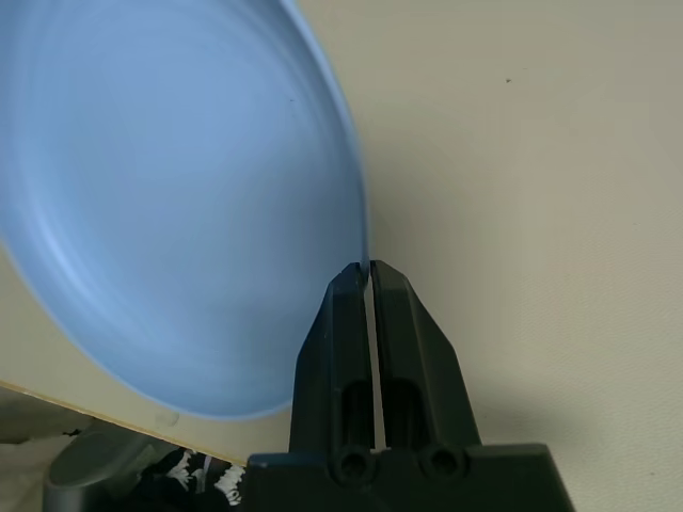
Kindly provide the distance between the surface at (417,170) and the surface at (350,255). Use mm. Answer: I'd say 59 millimeters.
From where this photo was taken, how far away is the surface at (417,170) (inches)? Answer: Looks like 7.2 inches.
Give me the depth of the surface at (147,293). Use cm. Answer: Estimated at 20.1 centimeters.
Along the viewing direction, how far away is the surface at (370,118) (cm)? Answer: 19.7 centimeters.
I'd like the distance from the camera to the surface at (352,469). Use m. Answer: Around 0.063 meters.
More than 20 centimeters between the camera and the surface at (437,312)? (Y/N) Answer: N.
